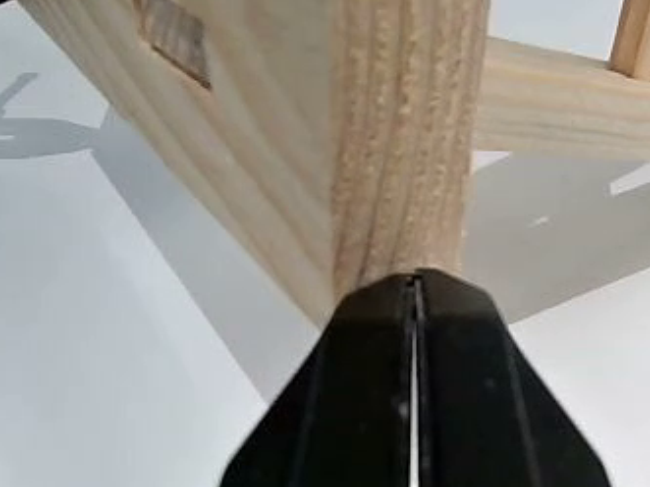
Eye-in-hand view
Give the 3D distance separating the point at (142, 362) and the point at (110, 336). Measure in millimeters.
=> 20
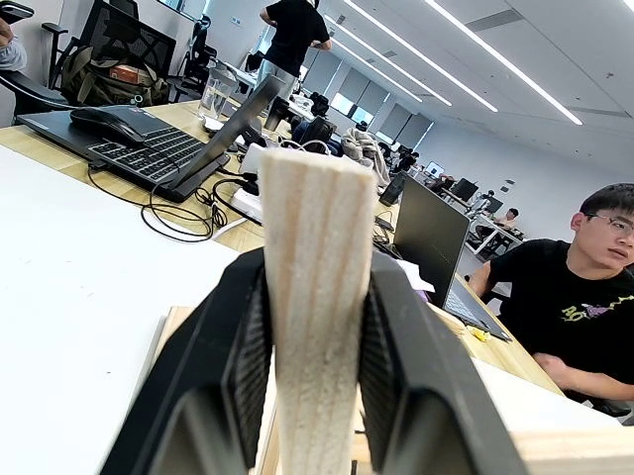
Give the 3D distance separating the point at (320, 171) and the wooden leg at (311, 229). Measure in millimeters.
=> 12
